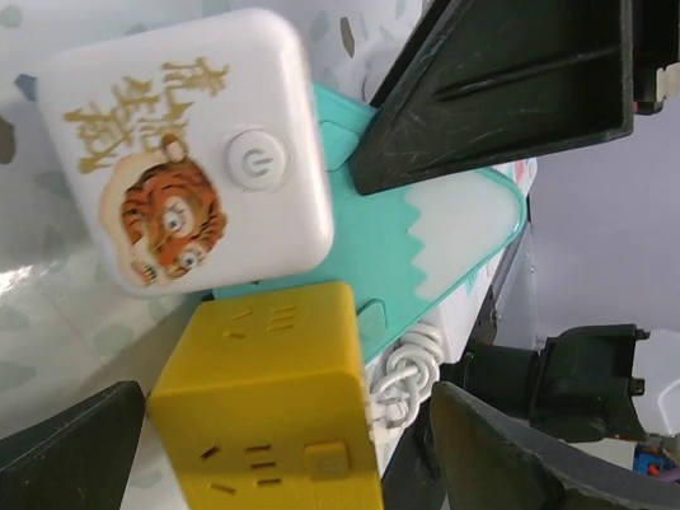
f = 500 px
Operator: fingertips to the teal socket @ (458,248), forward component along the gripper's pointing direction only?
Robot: 50 mm
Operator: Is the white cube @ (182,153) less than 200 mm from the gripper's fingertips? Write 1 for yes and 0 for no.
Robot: 1
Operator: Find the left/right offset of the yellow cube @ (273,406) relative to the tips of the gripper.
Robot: 2 mm to the left
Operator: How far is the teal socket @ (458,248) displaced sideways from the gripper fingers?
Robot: 60 mm to the right
